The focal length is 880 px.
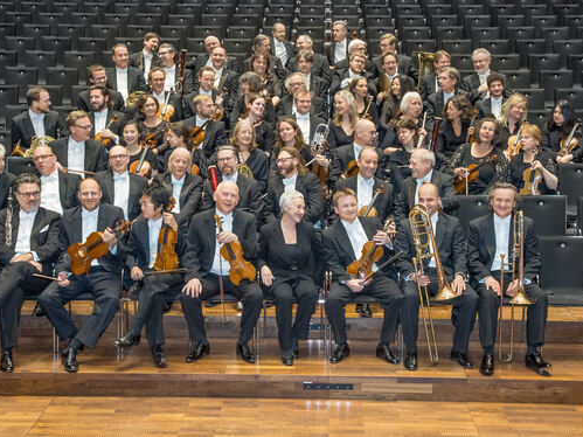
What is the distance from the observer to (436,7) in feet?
31.1

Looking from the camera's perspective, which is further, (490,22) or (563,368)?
(490,22)

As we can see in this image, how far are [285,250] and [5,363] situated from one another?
1658 millimetres

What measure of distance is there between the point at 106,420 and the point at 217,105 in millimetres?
2864

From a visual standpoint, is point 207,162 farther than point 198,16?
No

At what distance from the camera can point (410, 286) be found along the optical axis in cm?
492

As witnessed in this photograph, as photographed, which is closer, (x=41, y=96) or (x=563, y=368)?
(x=563, y=368)

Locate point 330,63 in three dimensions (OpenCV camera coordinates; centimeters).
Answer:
(35, -140, 795)

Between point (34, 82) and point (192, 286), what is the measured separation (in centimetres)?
369

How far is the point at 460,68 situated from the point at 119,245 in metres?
4.00

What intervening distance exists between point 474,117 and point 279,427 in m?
2.95

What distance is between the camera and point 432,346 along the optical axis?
17.0 ft

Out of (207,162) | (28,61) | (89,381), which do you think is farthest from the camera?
(28,61)

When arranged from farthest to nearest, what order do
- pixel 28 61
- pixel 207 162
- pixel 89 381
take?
pixel 28 61
pixel 207 162
pixel 89 381

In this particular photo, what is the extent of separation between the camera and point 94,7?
956 centimetres

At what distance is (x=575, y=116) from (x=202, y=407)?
11.7 ft

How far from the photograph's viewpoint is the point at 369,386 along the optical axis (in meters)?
4.68

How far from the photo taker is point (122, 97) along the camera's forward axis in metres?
6.73

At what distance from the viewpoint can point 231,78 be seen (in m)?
6.95

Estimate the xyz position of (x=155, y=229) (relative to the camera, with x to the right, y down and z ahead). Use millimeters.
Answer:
(-790, 65, 5109)

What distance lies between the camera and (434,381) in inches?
184

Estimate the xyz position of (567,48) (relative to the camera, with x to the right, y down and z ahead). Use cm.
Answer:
(262, -162, 843)

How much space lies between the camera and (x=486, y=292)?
192 inches
